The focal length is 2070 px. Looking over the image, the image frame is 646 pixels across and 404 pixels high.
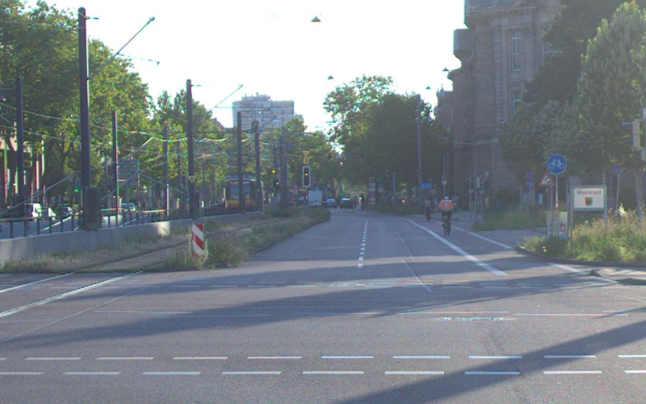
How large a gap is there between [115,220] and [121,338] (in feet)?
129

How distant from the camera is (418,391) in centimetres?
1651

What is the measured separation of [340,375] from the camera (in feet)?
59.1

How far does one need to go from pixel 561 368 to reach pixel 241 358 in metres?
3.27

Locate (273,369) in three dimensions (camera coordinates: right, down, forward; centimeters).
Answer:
(-45, 150, 1875)

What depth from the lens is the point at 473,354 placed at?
20.5 meters

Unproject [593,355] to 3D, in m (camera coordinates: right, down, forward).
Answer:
(2.61, 1.47, 19.95)

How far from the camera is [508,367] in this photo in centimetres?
1904

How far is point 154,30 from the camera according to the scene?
2421 inches

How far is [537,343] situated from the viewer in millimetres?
21700

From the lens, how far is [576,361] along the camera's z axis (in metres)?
19.5

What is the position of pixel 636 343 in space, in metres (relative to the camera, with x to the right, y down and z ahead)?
(3.30, 1.48, 21.74)

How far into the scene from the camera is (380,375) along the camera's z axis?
18.1 m

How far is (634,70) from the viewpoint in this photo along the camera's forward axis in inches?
2708
